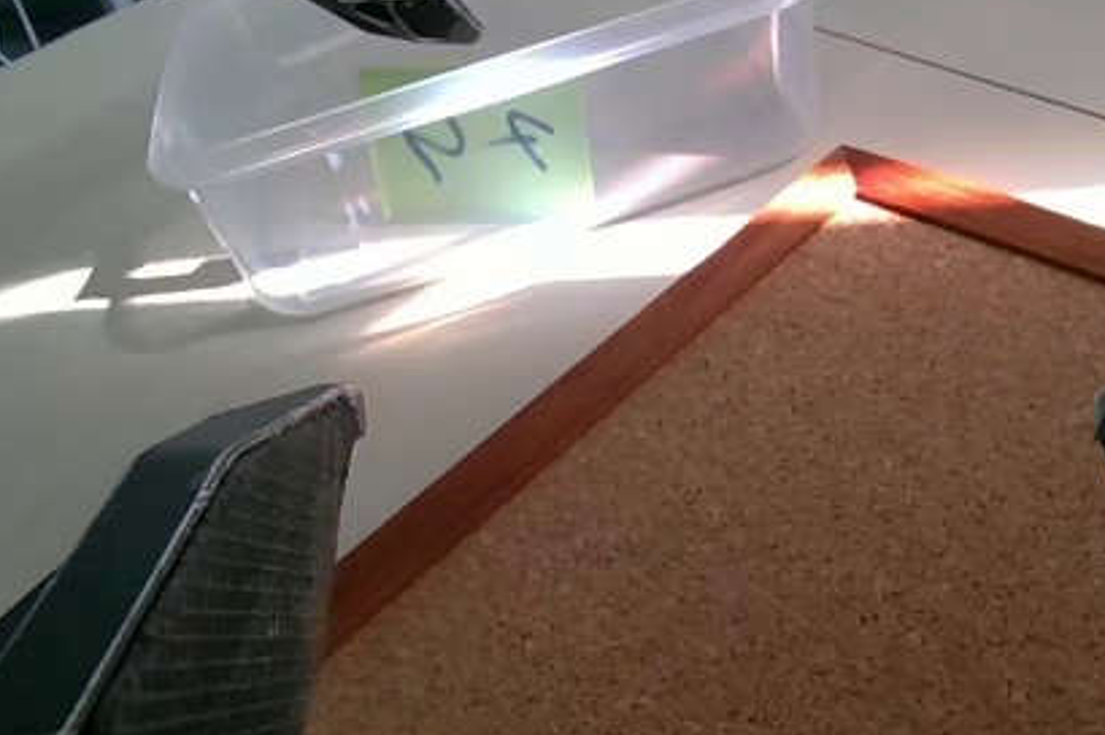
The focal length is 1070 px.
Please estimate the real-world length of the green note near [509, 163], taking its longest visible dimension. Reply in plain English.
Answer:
I make the green note near [509, 163] about 6.1 cm.
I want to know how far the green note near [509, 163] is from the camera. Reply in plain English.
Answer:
31.1 cm, roughly.
